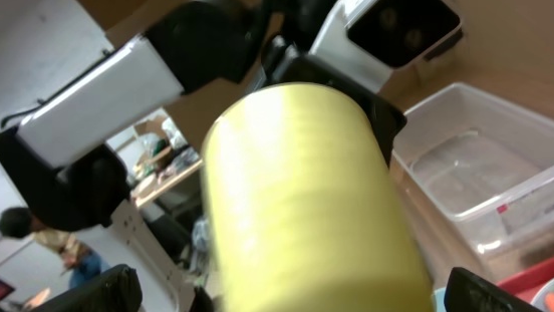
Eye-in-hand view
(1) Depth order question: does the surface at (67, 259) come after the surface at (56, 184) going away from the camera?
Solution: Yes
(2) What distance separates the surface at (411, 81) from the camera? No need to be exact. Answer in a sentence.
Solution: The camera is separated from the surface at (411, 81) by 93 cm.
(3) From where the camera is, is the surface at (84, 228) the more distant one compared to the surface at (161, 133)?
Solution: No
